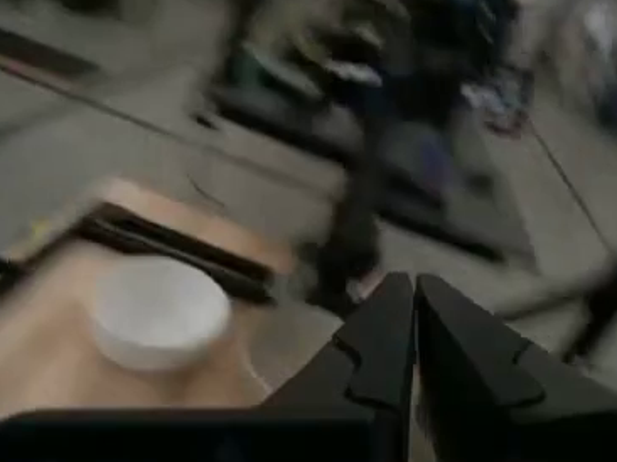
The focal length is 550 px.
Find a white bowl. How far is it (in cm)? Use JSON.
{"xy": [162, 307], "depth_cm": 68.4}
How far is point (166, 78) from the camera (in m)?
3.521
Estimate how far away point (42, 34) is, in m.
3.409
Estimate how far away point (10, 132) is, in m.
2.489
